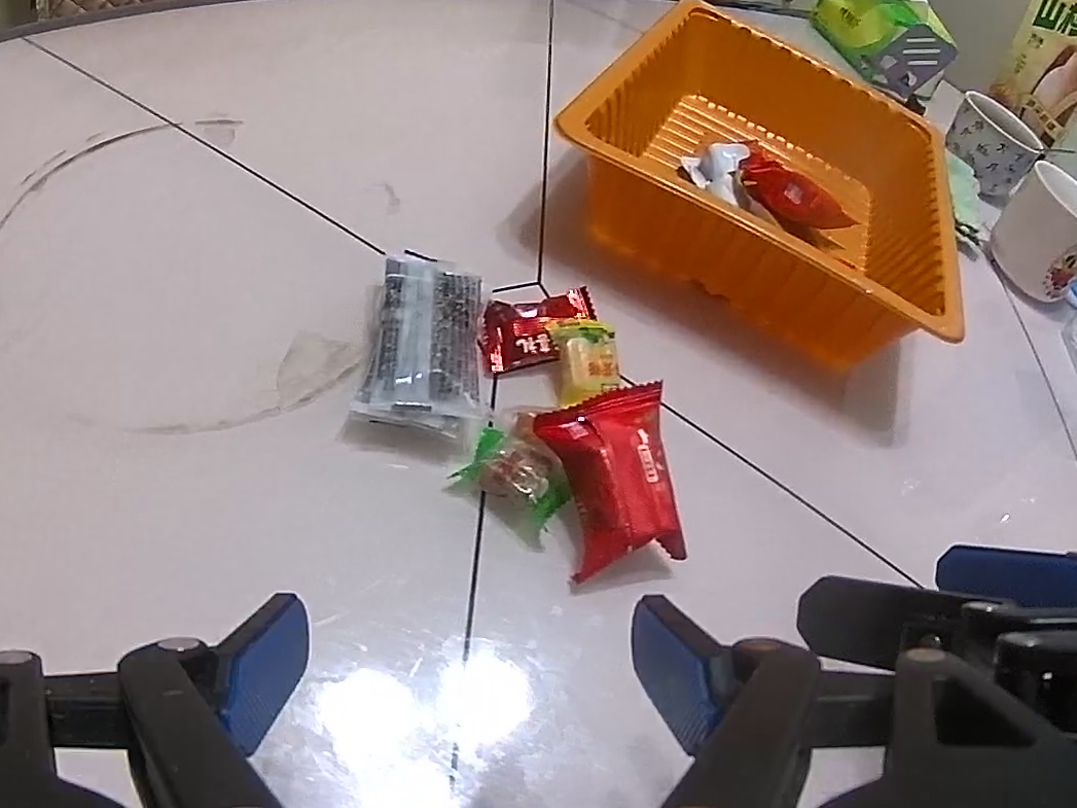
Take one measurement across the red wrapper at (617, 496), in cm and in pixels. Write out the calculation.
Physical size ≈ 5.6 cm
Edges: (594, 398), (630, 552)
Size in pixels = sqrt((630 - 594)^2 + (552 - 398)^2) = 158 px
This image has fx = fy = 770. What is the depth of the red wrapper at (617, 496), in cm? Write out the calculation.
Distance from the camera = focal length * physical size / size in pixels = 770 * 5.6 / 158 = 27.3 cm
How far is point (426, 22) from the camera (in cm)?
51.1
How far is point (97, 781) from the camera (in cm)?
19.7
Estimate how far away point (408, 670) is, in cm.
24.2
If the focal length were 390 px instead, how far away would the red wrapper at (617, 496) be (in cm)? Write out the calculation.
Distance from the camera = focal length * physical size / size in pixels = 390 * 5.6 / 158 = 13.8 cm
